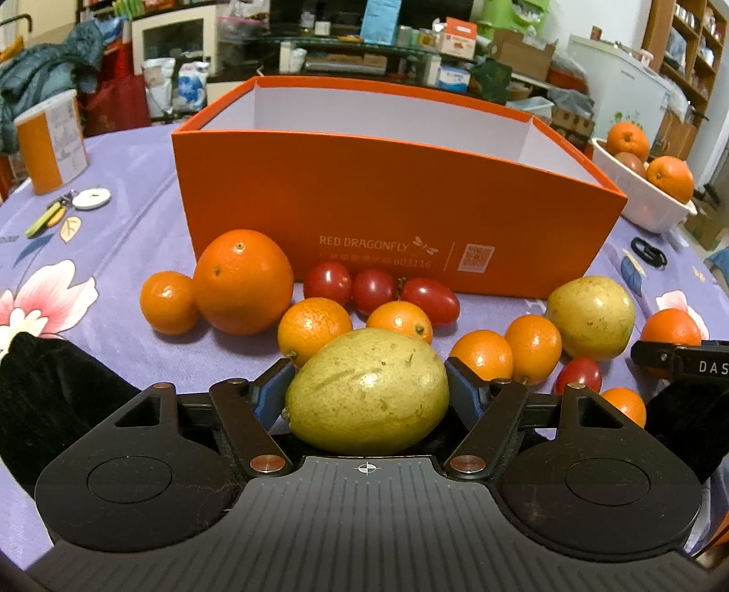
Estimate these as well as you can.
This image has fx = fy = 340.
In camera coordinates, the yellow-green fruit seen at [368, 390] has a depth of 11.5 centimetres.
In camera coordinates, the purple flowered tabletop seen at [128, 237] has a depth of 24.0 centimetres.
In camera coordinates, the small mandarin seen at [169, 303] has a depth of 16.2 centimetres.
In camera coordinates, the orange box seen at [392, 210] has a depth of 18.8 centimetres.
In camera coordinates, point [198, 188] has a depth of 17.1 centimetres.
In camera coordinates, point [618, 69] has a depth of 115.6 centimetres.
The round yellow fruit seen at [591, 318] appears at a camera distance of 17.6 centimetres.
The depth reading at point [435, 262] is 21.5 centimetres.
